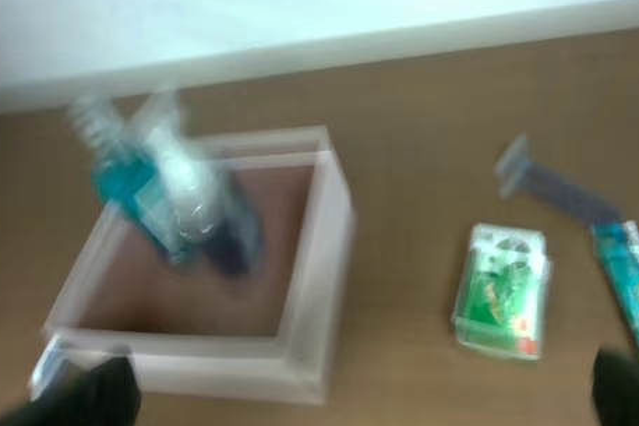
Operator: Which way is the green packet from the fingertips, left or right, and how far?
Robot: right by 106 mm
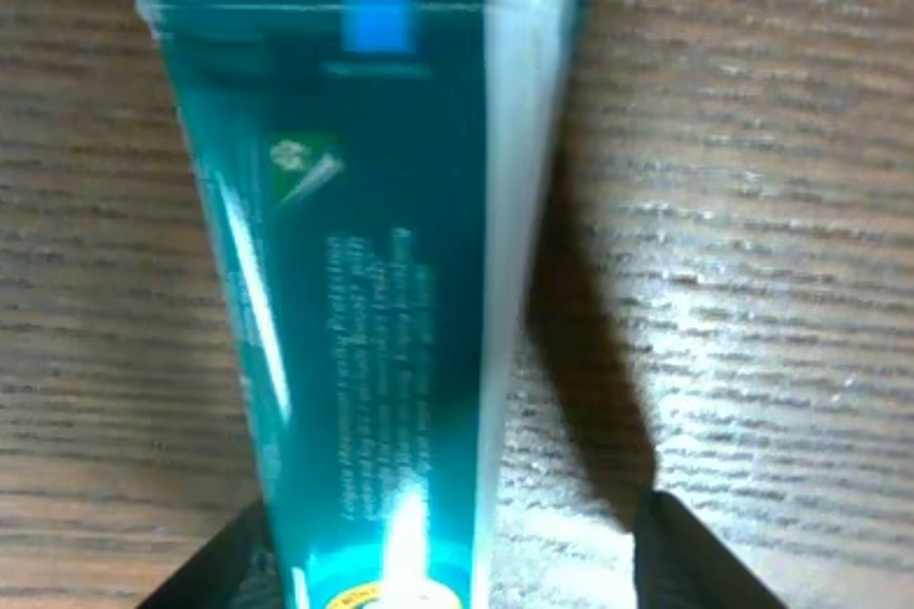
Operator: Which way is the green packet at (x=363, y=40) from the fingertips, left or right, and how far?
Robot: left by 6 mm
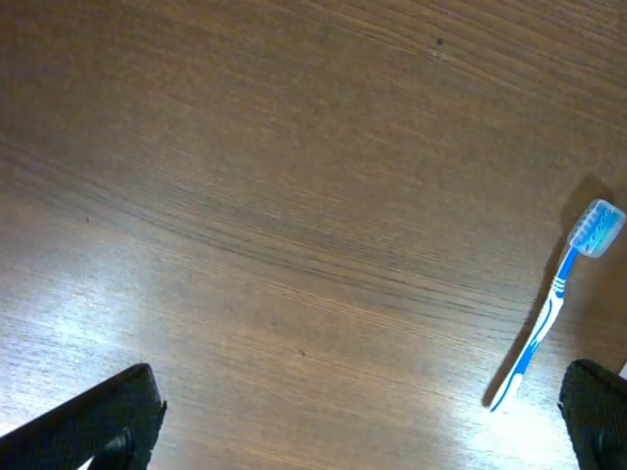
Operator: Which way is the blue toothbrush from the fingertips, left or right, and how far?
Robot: right by 155 mm
